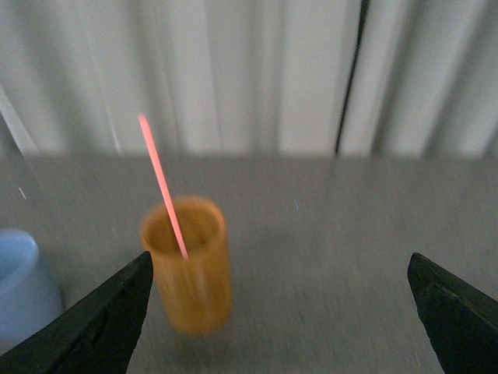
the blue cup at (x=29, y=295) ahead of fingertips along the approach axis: 12.0 cm
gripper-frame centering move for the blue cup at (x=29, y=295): Left 21.1 cm and down 15.6 cm
